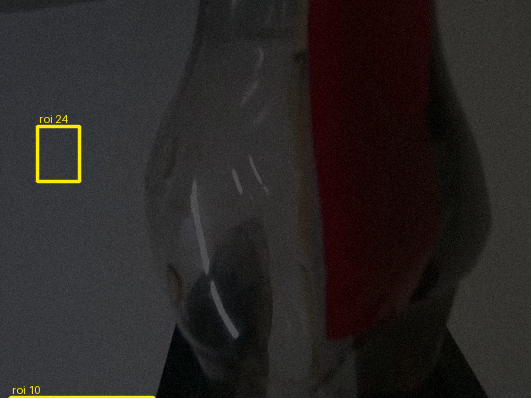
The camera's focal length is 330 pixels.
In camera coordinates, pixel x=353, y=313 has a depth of 3.2 inches.
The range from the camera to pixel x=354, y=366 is 2.6 inches.
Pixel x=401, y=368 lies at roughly 2.4 inches from the camera.
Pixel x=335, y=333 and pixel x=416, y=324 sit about 0.7 inches from each other.
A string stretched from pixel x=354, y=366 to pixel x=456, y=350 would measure 0.8 inches.
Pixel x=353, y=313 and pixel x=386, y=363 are 0.7 inches apart.
